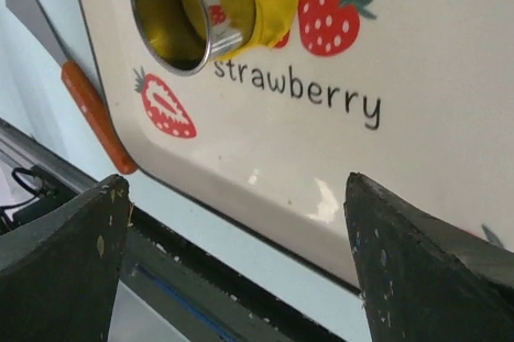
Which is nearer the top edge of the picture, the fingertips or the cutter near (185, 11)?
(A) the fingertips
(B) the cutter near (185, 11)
(B)

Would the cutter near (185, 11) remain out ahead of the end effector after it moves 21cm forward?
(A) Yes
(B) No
(B)

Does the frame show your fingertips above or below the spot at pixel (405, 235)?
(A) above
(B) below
(A)

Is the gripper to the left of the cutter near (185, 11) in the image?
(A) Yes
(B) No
(B)

